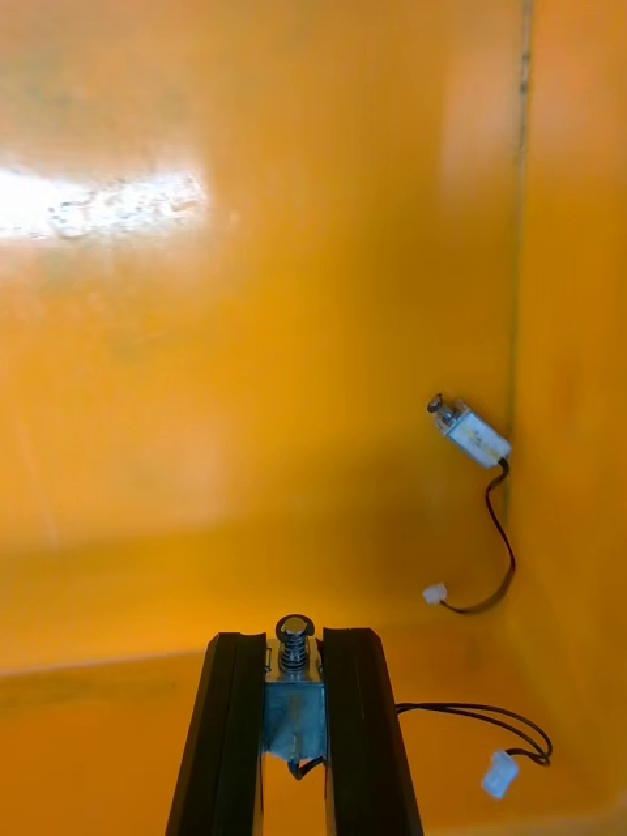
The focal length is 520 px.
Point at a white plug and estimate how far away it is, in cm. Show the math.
Location: (499, 773)
Edges: (487, 795), (510, 755)
Apparent size = sqrt((510 - 487)^2 + (795 - 755)^2) = 46 px
Actual size: about 1.3 cm
Distance from the camera = focal length * actual size / apparent size = 520 * 1.3 / 46 = 14.7 cm
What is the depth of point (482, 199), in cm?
13.9
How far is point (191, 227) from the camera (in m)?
0.137
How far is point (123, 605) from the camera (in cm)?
18.0
